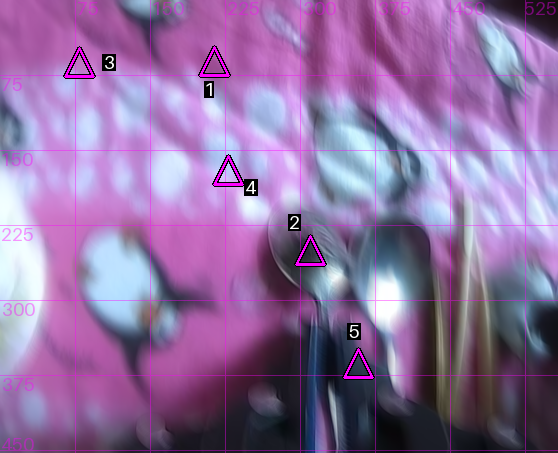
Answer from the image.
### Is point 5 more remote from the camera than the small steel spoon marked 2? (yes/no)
no

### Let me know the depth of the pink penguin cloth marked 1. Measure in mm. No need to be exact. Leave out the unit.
146

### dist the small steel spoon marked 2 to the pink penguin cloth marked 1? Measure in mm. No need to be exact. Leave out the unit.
93

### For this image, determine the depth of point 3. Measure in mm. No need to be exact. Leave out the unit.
138

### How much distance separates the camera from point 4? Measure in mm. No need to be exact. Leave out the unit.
144

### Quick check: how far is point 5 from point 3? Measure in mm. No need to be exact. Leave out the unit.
172

